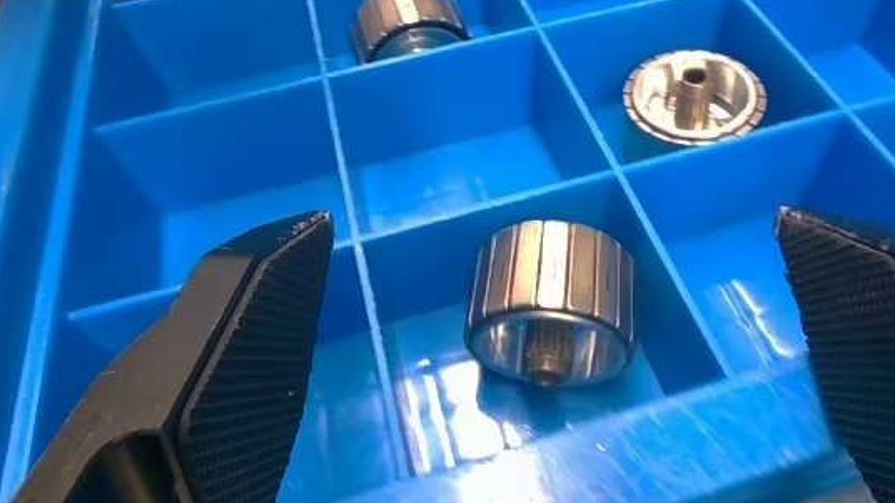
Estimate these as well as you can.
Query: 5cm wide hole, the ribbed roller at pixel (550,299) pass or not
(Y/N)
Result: Y
